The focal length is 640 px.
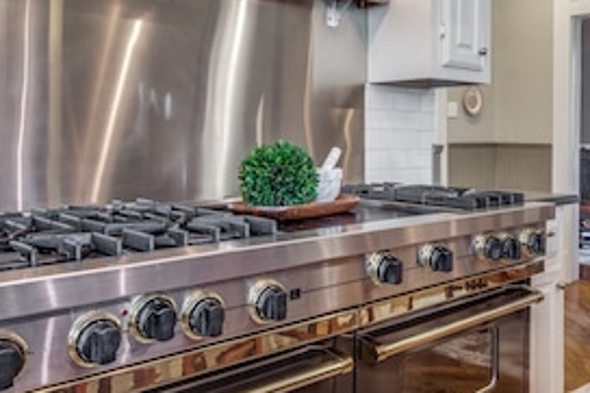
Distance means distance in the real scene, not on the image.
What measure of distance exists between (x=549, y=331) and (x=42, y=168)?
1653mm

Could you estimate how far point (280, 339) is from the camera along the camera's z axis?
4.41ft

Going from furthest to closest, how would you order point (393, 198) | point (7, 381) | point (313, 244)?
1. point (393, 198)
2. point (313, 244)
3. point (7, 381)

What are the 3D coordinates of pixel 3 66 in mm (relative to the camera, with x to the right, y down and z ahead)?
(-743, -342, 1715)

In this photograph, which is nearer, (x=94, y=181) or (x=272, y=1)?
(x=94, y=181)

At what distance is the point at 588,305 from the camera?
4312 mm

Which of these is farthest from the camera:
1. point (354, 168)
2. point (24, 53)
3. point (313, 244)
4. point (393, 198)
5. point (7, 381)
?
point (354, 168)

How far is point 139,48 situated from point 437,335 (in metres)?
1.18

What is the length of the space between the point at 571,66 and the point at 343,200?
3.85m

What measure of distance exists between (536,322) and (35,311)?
5.24 ft

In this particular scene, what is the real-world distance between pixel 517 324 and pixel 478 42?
1133 mm

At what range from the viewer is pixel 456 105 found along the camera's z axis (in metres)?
5.48

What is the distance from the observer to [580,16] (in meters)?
4.79

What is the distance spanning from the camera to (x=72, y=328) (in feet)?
3.51

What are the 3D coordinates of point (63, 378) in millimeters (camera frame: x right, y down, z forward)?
(-355, 280, 1079)

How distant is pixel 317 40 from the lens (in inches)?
93.3

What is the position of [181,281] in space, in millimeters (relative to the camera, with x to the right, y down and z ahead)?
(-193, 143, 1162)

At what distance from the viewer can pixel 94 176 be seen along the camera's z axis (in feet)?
6.16

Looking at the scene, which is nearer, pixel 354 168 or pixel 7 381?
pixel 7 381

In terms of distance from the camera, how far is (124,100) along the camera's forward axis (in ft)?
6.32

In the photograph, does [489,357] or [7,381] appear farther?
[489,357]

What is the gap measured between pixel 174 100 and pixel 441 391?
116 centimetres

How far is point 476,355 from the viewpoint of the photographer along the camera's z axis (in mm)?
1831
